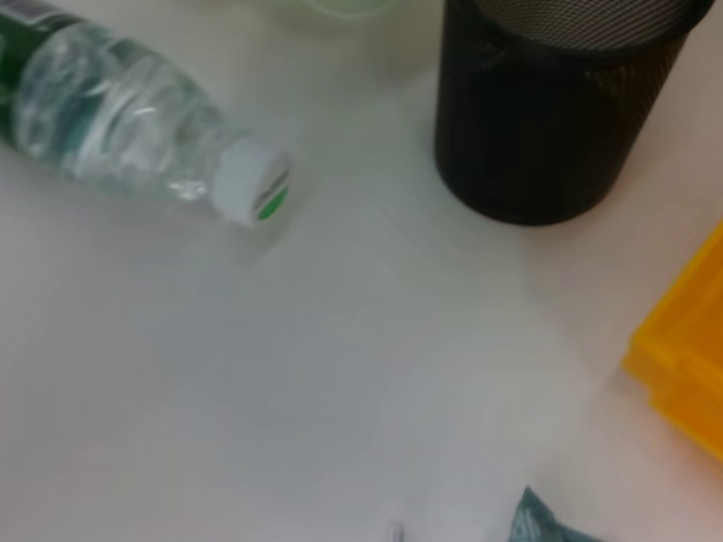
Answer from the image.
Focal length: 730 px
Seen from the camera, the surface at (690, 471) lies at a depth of 0.25 meters.
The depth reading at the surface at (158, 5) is 0.36 meters.
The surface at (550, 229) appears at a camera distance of 0.30 meters.
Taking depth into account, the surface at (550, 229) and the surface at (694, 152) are 0.07 meters apart.
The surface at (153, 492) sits 0.26 meters from the camera.
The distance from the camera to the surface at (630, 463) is 0.26 meters.
